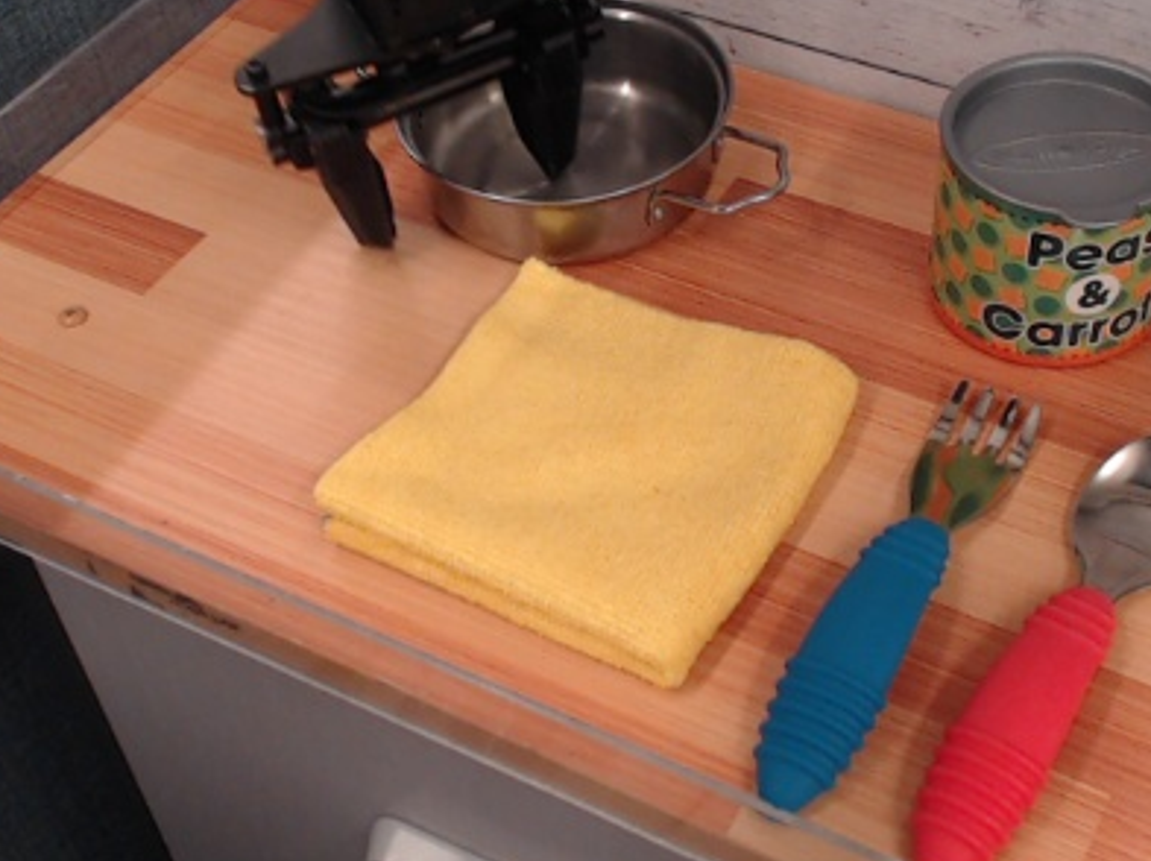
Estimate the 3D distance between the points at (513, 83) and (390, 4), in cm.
6.9
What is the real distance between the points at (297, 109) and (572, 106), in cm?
7.9
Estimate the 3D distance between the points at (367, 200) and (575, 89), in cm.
6.6
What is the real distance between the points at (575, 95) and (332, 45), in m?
0.07
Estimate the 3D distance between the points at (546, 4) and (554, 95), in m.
0.03
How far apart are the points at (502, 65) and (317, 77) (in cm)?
5.6
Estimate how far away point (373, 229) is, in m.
0.50
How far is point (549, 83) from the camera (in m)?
0.50
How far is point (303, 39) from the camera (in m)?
0.47
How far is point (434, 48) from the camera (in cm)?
46.9
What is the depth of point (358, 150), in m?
0.48
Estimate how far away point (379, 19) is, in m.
0.46
